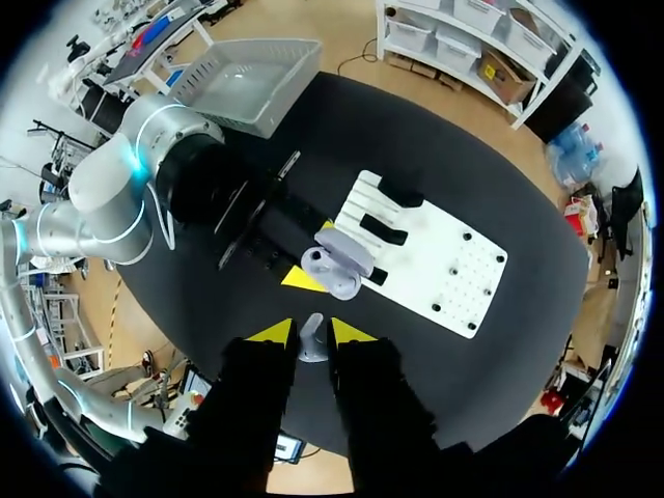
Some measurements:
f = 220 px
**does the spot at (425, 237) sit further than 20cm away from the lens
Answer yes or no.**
yes

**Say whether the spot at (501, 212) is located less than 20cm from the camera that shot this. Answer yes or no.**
no

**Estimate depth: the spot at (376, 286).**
30.9cm

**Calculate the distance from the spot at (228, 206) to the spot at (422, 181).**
29.1cm

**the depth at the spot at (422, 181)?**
31.8cm

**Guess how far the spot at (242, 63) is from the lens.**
41.4cm

